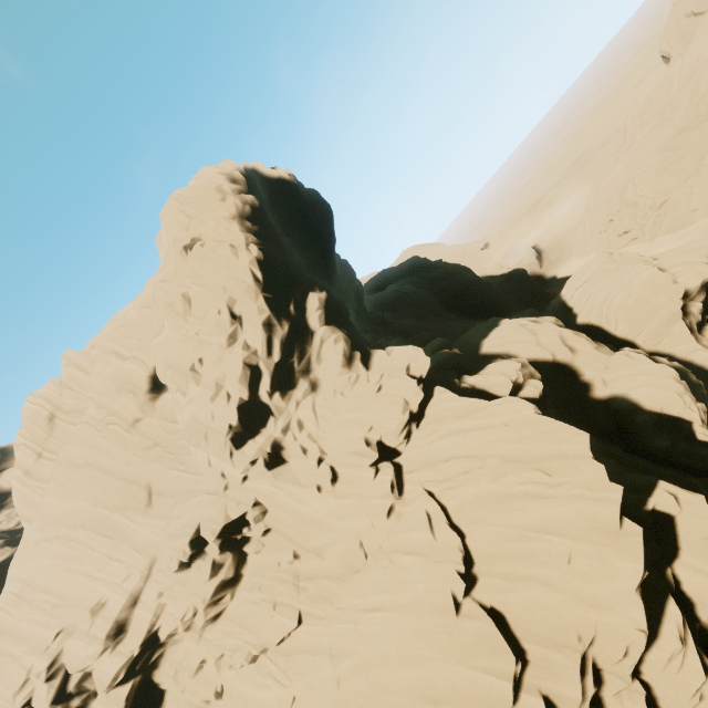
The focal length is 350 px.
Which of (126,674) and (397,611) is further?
(126,674)

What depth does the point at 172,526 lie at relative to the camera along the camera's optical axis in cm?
2075

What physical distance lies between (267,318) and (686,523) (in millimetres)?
20286

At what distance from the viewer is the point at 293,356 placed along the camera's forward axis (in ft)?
67.6

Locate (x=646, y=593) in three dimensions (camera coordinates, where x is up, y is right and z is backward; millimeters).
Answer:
(-8499, 10384, -12562)

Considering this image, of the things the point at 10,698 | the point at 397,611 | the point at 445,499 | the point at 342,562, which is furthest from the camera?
the point at 10,698

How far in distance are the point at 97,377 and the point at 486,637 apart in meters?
28.6

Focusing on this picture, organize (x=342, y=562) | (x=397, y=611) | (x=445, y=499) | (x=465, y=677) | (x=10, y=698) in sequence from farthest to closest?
(x=10, y=698) > (x=342, y=562) > (x=445, y=499) > (x=397, y=611) > (x=465, y=677)

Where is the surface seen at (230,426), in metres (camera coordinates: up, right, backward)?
(-4.03, -6.86, -19.69)

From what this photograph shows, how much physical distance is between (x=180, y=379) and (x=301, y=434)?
7.66 m

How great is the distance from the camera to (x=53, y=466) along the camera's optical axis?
92.0 feet

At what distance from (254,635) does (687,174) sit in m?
66.7

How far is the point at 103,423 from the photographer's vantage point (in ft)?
86.8

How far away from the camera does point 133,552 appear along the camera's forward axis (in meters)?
21.9

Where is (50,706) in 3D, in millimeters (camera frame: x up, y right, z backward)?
(-19657, -16942, -19750)

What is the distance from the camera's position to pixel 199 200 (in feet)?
72.0

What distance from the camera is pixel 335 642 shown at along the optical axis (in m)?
16.5

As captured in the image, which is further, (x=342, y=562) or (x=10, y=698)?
(x=10, y=698)

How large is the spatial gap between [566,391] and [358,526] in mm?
16607

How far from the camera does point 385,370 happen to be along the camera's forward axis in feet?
68.5

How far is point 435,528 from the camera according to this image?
51.5 ft

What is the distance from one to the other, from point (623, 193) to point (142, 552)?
68131mm

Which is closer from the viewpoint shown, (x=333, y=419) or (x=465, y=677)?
(x=465, y=677)
